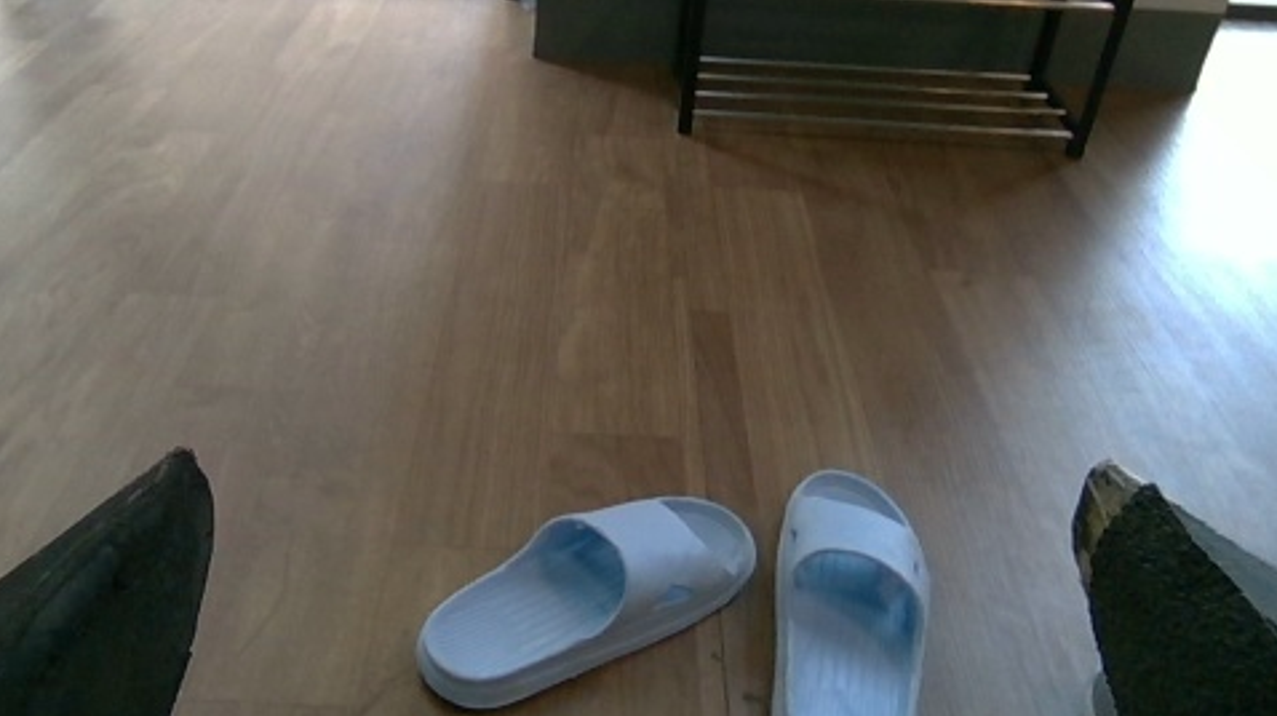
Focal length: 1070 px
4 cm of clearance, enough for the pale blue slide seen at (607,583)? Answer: No
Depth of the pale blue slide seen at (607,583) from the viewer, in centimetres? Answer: 67.7 cm
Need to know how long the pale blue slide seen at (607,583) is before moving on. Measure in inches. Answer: 9.3 in
